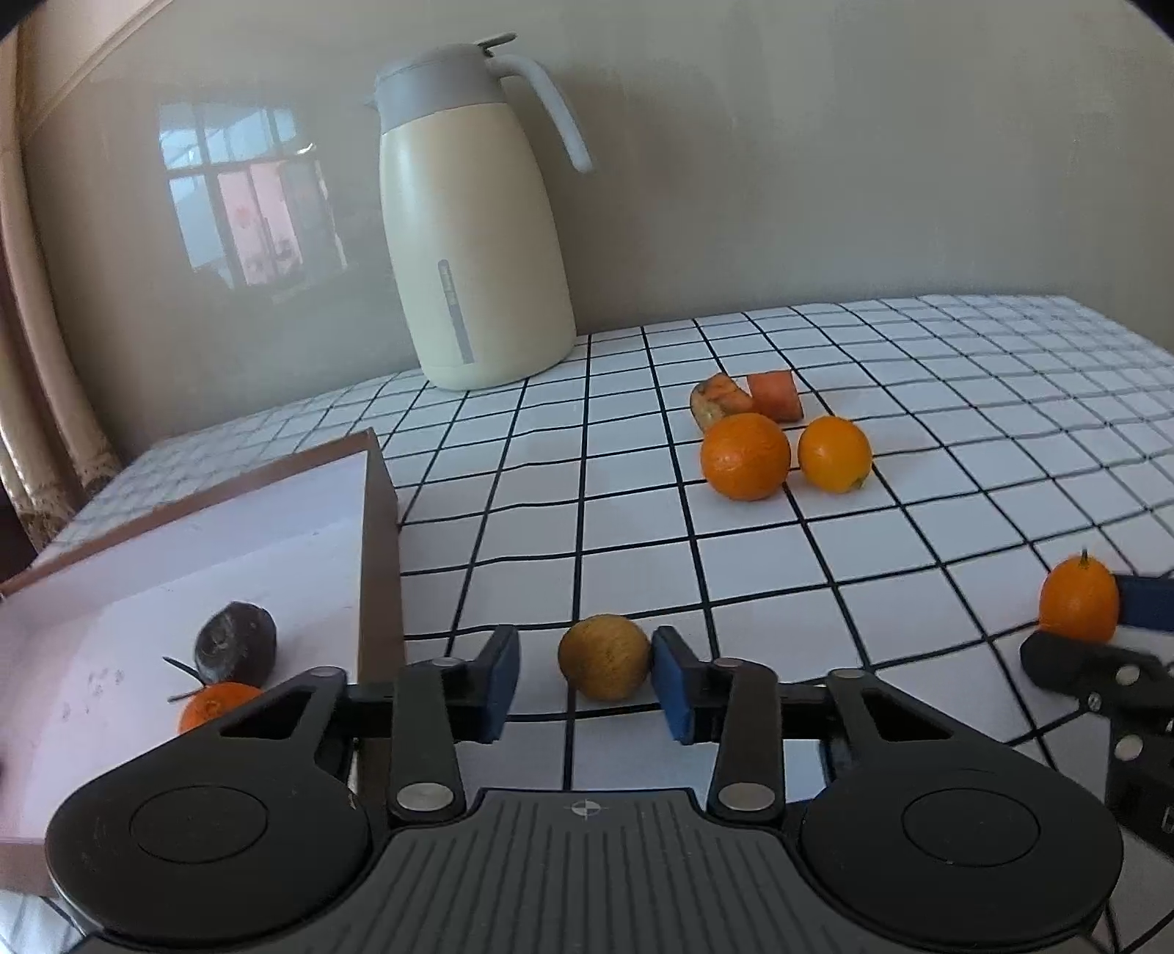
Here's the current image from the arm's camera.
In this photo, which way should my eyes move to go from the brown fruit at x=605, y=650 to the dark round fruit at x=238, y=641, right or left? left
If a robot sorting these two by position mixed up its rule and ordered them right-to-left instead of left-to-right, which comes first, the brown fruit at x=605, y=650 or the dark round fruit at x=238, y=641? the brown fruit
